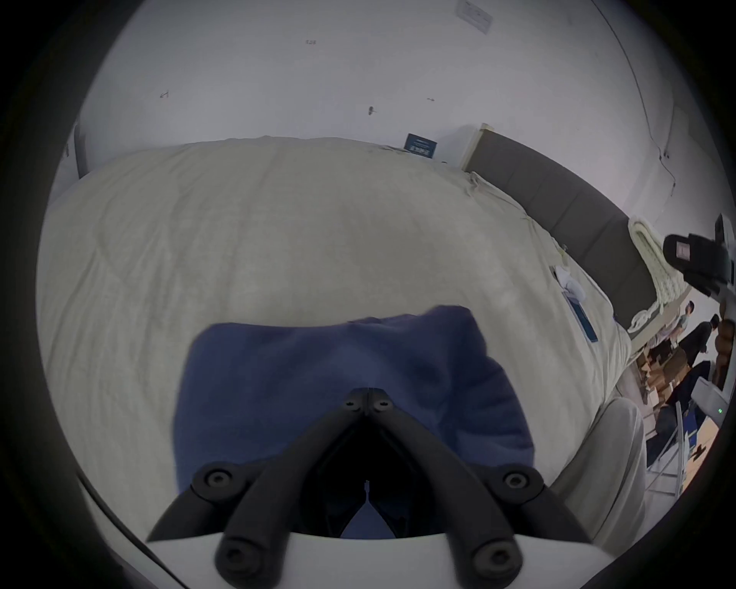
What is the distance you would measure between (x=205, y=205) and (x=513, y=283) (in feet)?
1.790

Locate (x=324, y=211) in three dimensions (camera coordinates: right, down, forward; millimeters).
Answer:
(-70, -130, 319)

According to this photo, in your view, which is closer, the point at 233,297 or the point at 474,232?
the point at 233,297

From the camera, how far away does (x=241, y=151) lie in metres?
0.474

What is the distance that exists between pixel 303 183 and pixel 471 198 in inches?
20.66

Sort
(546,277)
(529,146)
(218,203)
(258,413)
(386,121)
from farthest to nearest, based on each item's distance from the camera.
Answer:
(529,146)
(386,121)
(546,277)
(218,203)
(258,413)

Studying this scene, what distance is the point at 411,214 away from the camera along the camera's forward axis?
0.395 metres

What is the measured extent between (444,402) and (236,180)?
18.88 inches

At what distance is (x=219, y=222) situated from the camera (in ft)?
0.796

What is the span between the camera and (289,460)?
52mm

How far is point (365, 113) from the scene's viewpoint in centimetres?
77.1

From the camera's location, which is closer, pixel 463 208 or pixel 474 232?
pixel 474 232

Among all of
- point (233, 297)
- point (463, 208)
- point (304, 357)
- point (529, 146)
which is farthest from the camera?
point (529, 146)

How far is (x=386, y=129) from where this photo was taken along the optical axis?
0.852 meters

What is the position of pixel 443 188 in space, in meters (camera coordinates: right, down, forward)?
(0.229, -0.329, 0.592)

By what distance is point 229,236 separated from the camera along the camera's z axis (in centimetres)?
23.1

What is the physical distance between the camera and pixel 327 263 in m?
0.248

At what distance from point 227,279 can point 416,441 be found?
21.8cm

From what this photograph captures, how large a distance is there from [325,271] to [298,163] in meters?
0.380

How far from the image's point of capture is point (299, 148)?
0.563 metres

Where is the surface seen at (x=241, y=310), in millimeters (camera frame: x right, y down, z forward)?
(-117, 14, 178)

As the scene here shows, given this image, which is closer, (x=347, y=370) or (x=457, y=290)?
(x=347, y=370)

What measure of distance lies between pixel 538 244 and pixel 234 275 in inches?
29.83
